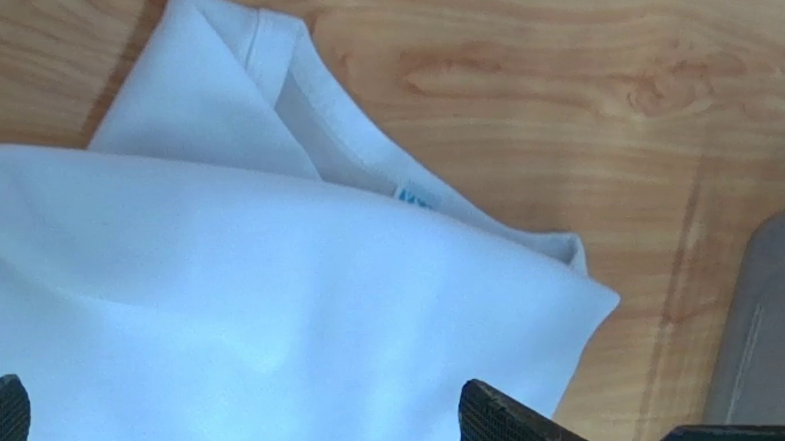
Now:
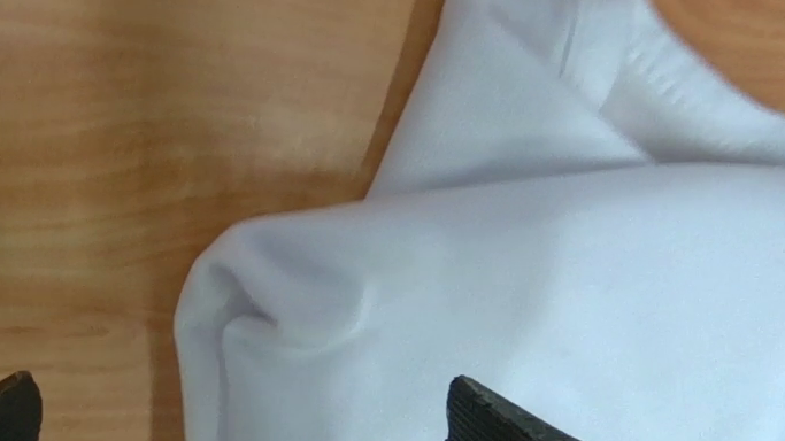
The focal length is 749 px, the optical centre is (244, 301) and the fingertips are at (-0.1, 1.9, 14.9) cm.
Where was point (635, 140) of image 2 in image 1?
[302, 145]
